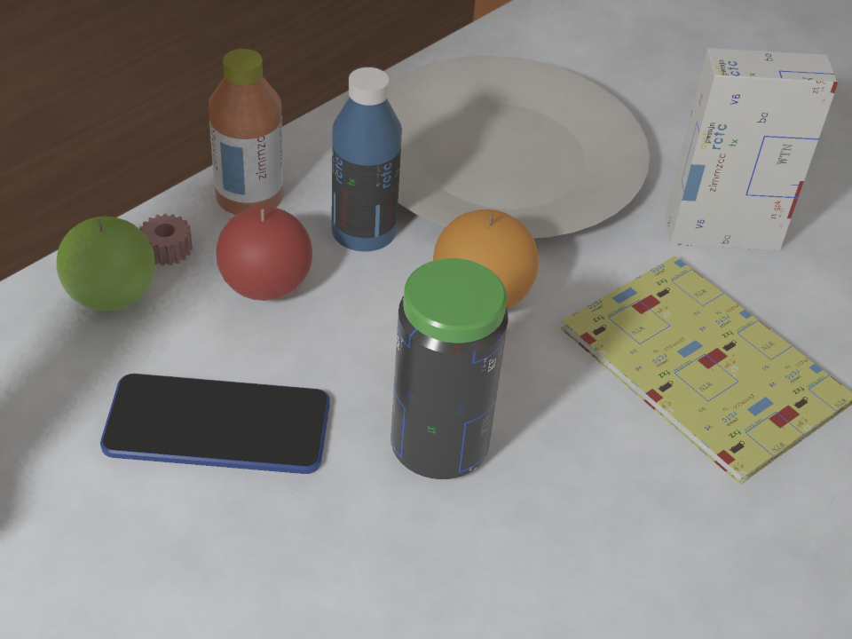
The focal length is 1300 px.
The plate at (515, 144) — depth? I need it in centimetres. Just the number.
116.4

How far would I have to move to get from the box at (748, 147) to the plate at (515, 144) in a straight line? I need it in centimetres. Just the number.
23.0

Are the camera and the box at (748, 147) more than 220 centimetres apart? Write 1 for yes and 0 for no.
0

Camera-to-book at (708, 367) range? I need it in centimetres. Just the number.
97.9

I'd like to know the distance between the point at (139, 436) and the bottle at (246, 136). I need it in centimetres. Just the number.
26.1

